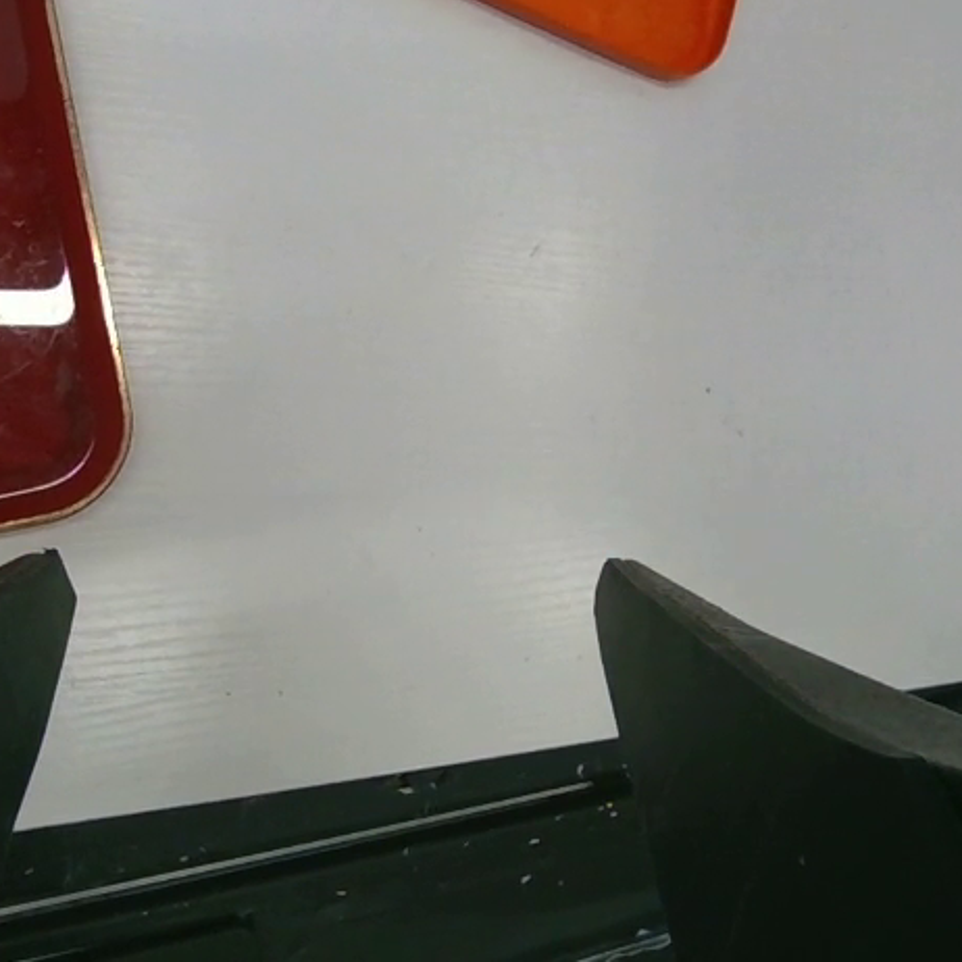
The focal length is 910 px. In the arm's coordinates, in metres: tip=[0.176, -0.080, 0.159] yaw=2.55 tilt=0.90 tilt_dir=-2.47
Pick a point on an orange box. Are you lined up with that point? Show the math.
Orange box: at (642, 13)
Where the gripper would land, going straight down: (184, 503)
Offset right in the image ≈ 0.177 m
Offset up in the image ≈ 0.188 m
Image right, in the arm's axes = (cos(yaw), sin(yaw)) = (cos(2.55), sin(2.55)) = (-0.830, 0.558)
Image up, in the arm's axes = (-sin(yaw), cos(yaw)) = (-0.558, -0.830)
Move = offset right × image right + offset up × image up = 0.177 × (-0.830, 0.558) + 0.188 × (-0.558, -0.830) = (-0.252, -0.057) m
Goal = tip + move = (0.176, -0.080) + (-0.252, -0.057) = (-0.076, -0.137) m
Length of the move = √((-0.252)² + (-0.057)²) = 0.258 m
Lined up (within 0.02 m)? 0.258 ≥ 0.02, so no
